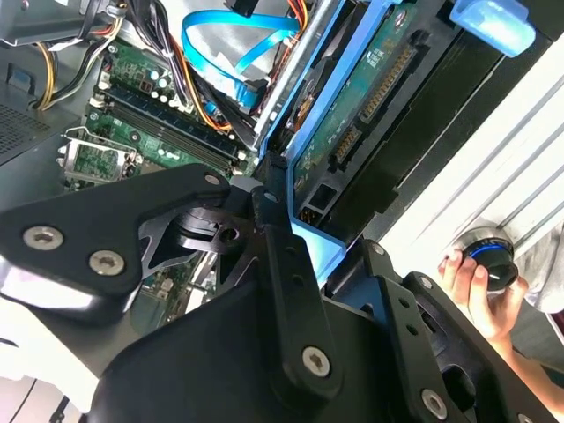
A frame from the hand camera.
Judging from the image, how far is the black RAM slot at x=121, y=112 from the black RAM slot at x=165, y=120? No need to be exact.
Approximately 5 centimetres.
